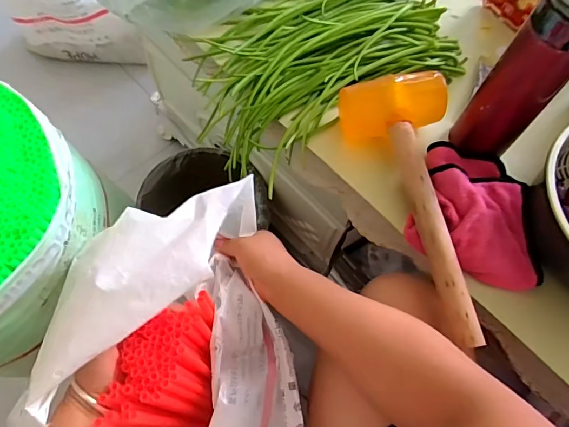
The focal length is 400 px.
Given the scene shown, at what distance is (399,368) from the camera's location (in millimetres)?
340

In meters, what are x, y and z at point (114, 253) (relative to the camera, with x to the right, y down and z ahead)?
(-0.158, 0.039, 0.368)

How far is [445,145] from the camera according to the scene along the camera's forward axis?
48.6 centimetres

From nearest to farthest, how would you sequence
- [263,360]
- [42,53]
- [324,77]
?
[263,360] < [324,77] < [42,53]

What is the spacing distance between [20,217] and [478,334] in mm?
467

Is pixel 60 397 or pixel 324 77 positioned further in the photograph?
pixel 324 77

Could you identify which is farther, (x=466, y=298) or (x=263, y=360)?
(x=263, y=360)

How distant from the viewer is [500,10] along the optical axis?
0.62 m

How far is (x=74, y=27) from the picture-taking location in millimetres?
1097

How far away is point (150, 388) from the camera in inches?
13.89

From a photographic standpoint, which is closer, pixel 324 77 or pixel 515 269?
pixel 515 269

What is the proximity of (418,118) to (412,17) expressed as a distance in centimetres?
16.8

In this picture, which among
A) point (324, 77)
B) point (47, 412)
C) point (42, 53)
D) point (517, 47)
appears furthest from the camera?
point (42, 53)

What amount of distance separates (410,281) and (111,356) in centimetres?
32.0

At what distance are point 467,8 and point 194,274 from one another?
1.908 feet

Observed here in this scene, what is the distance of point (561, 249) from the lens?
0.39m

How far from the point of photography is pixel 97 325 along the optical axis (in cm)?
34.1

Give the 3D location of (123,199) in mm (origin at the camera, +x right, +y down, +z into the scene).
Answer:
(-281, -20, 700)

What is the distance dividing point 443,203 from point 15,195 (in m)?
0.46

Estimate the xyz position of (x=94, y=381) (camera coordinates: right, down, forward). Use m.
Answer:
(-0.181, 0.160, 0.365)

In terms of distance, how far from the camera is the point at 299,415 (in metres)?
0.40

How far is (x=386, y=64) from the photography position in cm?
54.0

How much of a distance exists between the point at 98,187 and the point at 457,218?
0.47 meters
